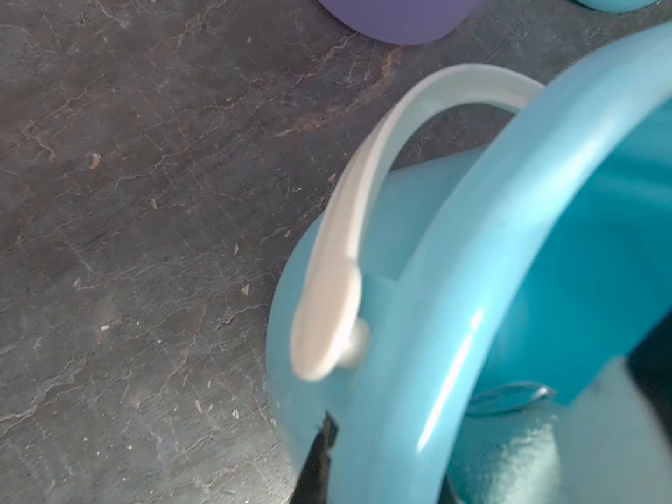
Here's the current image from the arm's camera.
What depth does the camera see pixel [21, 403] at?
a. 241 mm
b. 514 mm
a
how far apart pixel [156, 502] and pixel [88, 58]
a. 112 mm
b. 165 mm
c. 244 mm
c
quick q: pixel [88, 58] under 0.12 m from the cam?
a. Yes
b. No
b
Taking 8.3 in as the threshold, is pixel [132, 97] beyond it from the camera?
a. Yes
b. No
a
